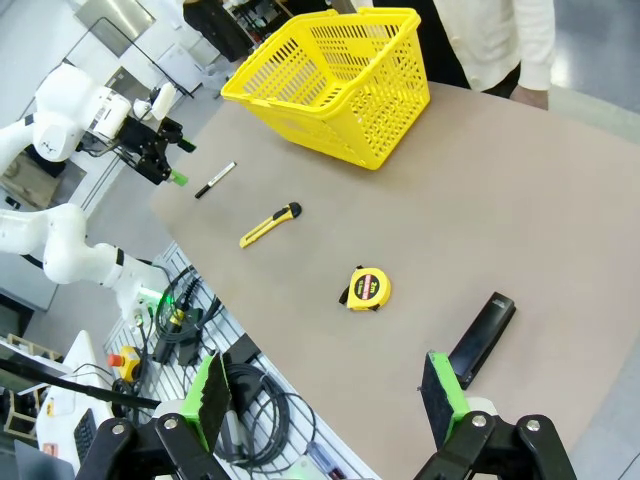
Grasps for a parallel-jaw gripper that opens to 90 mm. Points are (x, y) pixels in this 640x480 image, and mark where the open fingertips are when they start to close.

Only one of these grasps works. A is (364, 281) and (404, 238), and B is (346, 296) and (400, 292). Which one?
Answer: B

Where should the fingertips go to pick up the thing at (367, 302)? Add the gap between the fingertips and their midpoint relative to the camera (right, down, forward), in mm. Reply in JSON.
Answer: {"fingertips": [[350, 316], [391, 271]], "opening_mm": 87, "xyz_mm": [73, 66, 513]}

